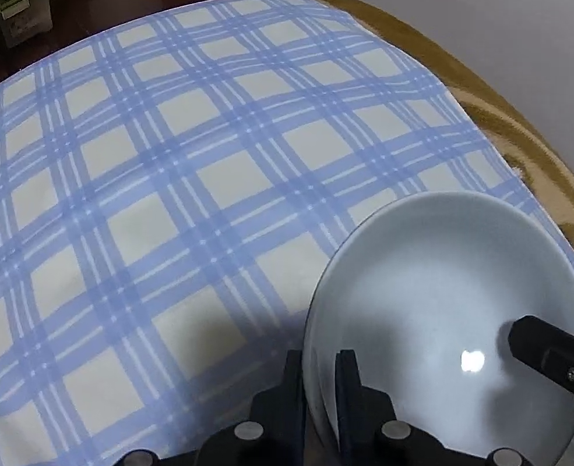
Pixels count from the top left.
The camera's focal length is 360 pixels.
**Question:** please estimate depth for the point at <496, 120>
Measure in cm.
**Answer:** ~25.0 cm

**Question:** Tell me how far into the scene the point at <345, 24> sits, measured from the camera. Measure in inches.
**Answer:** ~11.0 in

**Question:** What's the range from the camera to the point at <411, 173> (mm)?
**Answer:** ~190 mm

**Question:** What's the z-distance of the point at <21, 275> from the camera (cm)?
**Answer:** ~14.4 cm

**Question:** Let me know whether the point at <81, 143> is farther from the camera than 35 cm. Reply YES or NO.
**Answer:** NO

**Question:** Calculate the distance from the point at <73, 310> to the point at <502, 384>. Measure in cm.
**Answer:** ~18.9 cm

